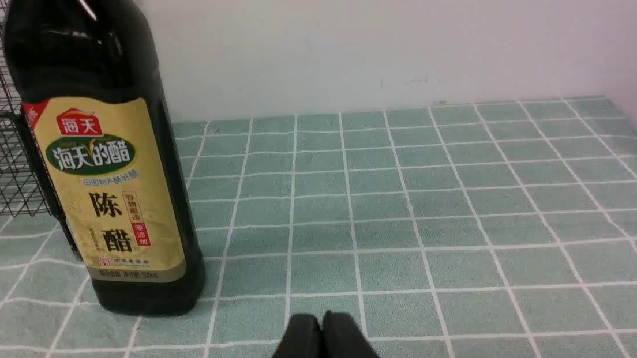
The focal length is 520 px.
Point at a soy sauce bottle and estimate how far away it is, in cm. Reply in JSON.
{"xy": [78, 42], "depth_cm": 23.7}
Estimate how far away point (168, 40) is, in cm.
53.5
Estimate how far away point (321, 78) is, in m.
0.558
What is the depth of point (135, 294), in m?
0.328
